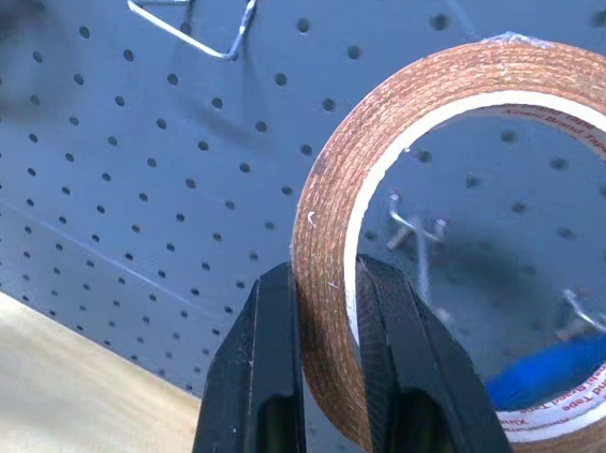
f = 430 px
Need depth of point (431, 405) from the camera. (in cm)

6.1

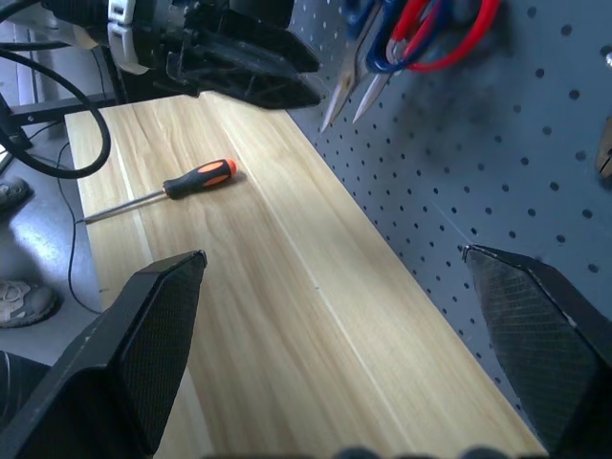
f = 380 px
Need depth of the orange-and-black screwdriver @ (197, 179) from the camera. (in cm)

42.3

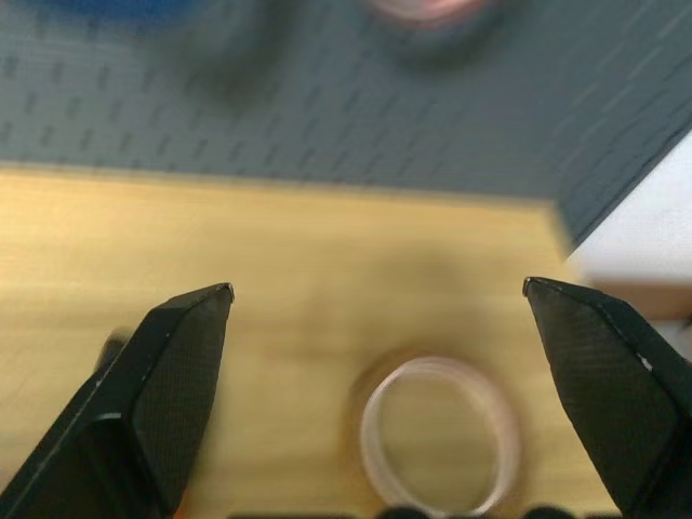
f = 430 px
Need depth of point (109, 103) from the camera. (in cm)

27.4

